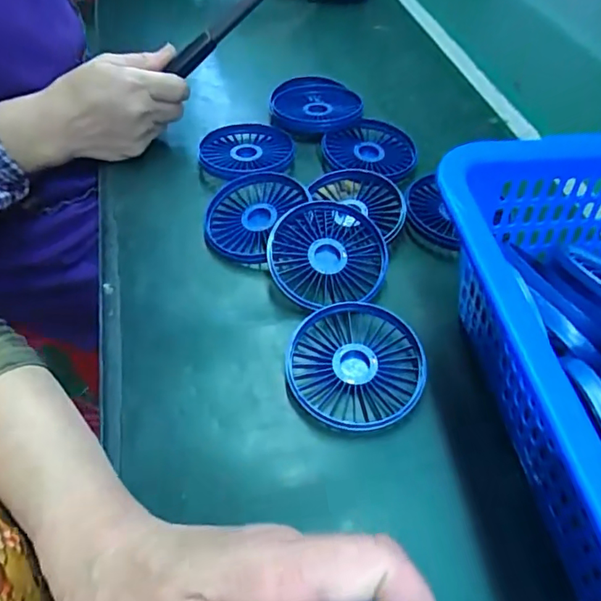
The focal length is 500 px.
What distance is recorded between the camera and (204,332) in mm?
346

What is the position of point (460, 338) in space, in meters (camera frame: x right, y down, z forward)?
(0.125, 0.030, 0.386)

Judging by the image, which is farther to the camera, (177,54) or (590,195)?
(177,54)

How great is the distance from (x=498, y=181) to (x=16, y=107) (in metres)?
0.382

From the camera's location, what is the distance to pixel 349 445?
301 millimetres

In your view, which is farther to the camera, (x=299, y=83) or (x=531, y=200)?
(x=299, y=83)

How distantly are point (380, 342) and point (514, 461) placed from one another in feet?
0.401

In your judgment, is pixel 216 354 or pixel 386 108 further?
pixel 386 108

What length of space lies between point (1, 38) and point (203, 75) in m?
0.203

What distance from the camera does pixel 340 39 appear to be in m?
0.751

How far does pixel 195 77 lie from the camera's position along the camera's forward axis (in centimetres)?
53.7

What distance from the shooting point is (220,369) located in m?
0.328

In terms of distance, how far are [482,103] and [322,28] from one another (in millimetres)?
300

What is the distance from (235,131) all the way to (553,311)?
342 millimetres

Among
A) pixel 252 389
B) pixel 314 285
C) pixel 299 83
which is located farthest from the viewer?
pixel 299 83

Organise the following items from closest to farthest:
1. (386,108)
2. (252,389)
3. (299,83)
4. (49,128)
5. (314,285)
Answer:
(252,389) < (314,285) < (49,128) < (299,83) < (386,108)

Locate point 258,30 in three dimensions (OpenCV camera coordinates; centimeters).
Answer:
(-5.9, -37.9, 69.5)

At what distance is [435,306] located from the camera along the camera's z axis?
0.395 m

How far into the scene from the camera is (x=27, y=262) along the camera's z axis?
55.3 cm

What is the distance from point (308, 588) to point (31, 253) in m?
0.519

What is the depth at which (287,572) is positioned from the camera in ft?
0.514

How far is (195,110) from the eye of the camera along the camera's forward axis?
534mm

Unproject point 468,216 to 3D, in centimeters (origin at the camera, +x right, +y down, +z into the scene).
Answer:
(9.1, -4.5, 26.9)
